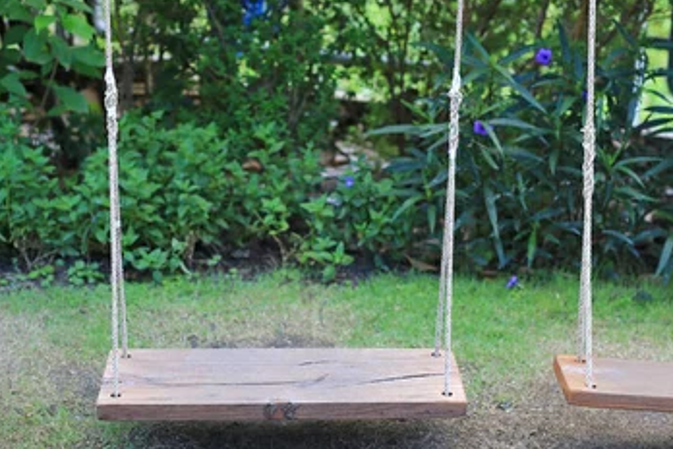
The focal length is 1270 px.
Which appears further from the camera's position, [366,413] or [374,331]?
[374,331]

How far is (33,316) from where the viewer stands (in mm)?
4875

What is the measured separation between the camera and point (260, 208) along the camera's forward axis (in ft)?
18.3

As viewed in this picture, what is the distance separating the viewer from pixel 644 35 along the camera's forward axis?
5584 millimetres

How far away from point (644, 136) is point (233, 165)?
176 centimetres

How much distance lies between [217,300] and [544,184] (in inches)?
56.8

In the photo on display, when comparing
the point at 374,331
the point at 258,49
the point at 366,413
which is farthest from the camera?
the point at 258,49

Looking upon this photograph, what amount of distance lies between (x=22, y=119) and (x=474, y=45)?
2.19 meters

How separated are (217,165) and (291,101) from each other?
812 millimetres

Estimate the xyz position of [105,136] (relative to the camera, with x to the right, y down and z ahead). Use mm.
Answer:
(-1076, -410, 5894)

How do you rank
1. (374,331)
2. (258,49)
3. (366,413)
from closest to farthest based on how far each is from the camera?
1. (366,413)
2. (374,331)
3. (258,49)

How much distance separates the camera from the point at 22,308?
16.2 ft

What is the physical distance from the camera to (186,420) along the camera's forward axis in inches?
152

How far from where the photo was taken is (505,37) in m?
6.19

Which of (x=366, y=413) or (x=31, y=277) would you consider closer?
(x=366, y=413)

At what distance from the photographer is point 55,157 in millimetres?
5952

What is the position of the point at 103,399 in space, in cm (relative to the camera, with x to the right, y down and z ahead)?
(-64, 48, 349)

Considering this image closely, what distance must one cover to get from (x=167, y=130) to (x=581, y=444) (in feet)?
8.68

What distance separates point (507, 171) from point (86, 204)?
1758mm

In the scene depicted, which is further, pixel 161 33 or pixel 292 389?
pixel 161 33

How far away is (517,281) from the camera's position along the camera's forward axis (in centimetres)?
535

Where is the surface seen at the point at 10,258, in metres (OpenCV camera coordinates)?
(-1.41, 0.15, 5.45)

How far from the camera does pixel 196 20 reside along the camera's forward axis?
618 cm
